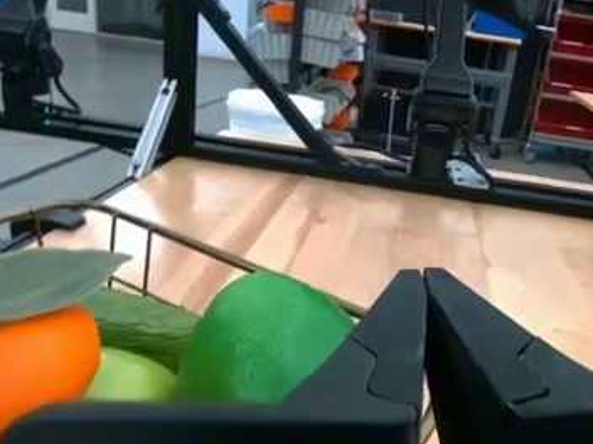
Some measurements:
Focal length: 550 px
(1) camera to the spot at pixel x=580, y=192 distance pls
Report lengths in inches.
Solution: 29.6 inches
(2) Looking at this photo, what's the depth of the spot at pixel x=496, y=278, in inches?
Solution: 20.4 inches
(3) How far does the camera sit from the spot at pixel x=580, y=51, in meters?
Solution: 3.711 meters
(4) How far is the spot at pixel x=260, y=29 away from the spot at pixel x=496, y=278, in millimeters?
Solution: 2389 millimeters
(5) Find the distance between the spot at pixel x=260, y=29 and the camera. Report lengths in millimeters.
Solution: 2658 millimeters
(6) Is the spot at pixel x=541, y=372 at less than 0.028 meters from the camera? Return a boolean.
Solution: false
